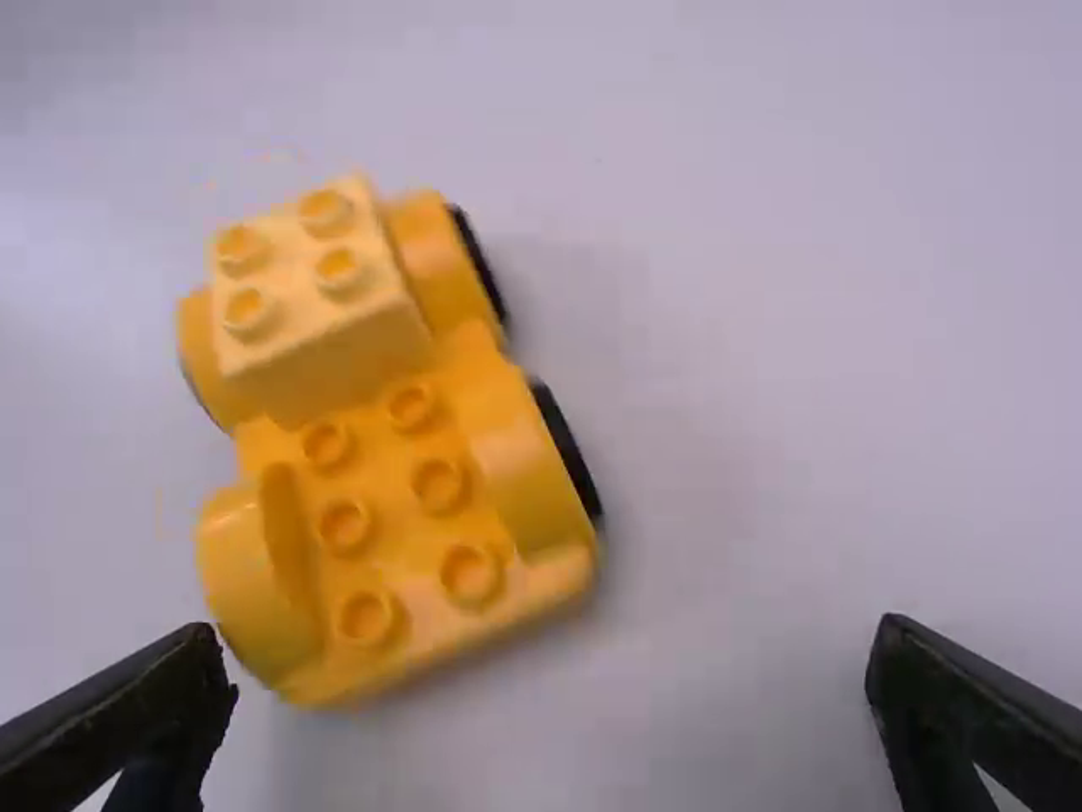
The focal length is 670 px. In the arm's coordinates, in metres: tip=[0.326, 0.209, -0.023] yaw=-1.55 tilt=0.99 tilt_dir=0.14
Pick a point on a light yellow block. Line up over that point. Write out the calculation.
Light yellow block: at (322, 296)
Spot straight below the gripper: (568, 675)
Gap right in the image ≈ -0.032 m
Gap up in the image ≈ 0.054 m
Image right, in the arm's axes = (cos(yaw), sin(yaw)) = (cos(-1.55), sin(-1.55)) = (0.021, -1.000)
Image up, in the arm's axes = (-sin(yaw), cos(yaw)) = (1.000, 0.021)
Move = gap right × image right + gap up × image up = -0.032 × (0.021, -1.000) + 0.054 × (1.000, 0.021) = (0.053, 0.033) m
Target = tip + move = (0.326, 0.209) + (0.053, 0.033) = (0.379, 0.242) m
Distance to move = √(0.053² + 0.033²) = 0.062 m
Lined up to begin with (within 0.02 m)? 0.062 ≥ 0.02, so no
